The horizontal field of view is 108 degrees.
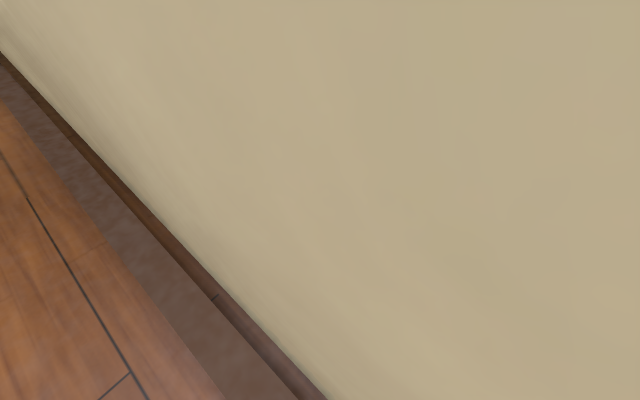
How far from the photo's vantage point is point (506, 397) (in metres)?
0.109

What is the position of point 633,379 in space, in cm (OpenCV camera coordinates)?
(8.8, 5.0, 6.6)

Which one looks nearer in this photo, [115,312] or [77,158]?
[115,312]

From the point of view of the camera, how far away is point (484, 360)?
4.12 inches

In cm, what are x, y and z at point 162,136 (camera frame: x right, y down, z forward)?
(-15.7, -6.3, 23.6)

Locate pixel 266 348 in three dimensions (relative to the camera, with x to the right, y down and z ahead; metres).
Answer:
(-0.151, 0.418, 0.664)

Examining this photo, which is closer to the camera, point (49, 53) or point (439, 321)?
point (439, 321)

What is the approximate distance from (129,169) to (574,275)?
0.767 metres

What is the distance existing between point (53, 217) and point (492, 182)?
4.343 ft

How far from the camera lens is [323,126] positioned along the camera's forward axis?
89 mm

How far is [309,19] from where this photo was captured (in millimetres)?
69

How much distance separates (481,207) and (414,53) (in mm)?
45

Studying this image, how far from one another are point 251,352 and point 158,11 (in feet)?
2.180

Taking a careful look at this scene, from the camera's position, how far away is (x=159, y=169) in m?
0.341

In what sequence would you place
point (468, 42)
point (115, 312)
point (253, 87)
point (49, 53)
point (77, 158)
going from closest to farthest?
point (468, 42) < point (253, 87) < point (49, 53) < point (115, 312) < point (77, 158)

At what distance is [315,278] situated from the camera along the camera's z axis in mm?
182

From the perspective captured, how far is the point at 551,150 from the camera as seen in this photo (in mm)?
50

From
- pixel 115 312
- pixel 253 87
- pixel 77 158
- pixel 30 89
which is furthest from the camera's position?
pixel 30 89

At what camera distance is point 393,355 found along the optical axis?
168 mm

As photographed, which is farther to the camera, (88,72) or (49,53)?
(49,53)

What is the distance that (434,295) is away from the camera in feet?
0.334

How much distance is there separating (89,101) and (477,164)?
578 mm

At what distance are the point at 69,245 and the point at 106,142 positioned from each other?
19.76 inches
